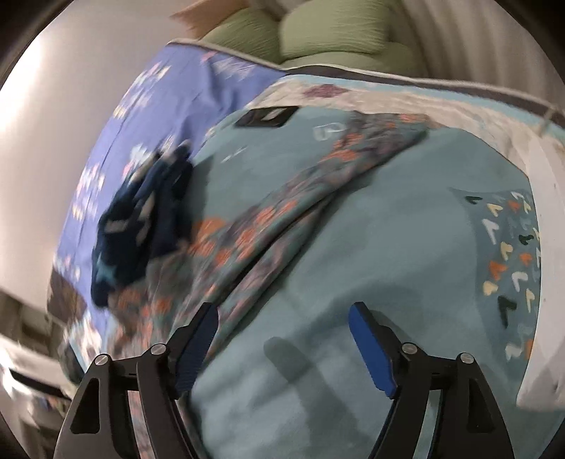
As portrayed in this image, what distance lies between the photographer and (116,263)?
201 mm

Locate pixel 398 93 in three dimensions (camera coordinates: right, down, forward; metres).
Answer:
(0.185, -0.250, 0.248)

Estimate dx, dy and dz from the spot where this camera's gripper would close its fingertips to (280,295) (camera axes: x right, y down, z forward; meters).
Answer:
(-0.003, -0.006, 0.013)

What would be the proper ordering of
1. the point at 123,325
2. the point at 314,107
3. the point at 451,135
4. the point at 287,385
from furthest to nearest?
the point at 314,107 > the point at 123,325 > the point at 451,135 > the point at 287,385

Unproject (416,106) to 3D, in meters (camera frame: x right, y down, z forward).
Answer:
(0.182, -0.195, 0.210)

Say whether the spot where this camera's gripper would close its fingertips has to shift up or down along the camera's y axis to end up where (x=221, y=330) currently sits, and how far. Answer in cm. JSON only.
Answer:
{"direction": "down", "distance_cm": 2.2}

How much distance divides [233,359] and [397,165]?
0.195 meters

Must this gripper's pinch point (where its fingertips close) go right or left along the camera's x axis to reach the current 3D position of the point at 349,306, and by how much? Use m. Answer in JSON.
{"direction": "right", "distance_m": 0.036}

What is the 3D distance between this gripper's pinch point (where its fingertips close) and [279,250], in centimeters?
4.2

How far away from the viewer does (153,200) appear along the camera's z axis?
230mm

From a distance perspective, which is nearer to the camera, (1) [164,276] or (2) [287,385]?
(2) [287,385]

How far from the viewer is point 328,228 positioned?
0.153 metres

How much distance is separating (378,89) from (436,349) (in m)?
0.390

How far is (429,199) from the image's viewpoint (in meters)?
0.127

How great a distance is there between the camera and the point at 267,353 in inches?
4.92

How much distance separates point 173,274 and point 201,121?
0.626 metres

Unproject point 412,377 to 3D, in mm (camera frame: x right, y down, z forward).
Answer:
(43, 43, 54)

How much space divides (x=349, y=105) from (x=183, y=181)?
0.290 metres

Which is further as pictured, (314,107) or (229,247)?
(314,107)

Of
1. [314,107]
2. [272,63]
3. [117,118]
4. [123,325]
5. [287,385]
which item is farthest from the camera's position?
[117,118]

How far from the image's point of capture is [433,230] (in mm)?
117

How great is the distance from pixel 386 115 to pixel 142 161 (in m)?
0.844

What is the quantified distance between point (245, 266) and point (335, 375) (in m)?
0.099

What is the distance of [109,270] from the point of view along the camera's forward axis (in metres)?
0.203

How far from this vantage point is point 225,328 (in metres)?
0.144

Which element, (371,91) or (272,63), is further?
(272,63)

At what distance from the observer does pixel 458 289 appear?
0.092 metres
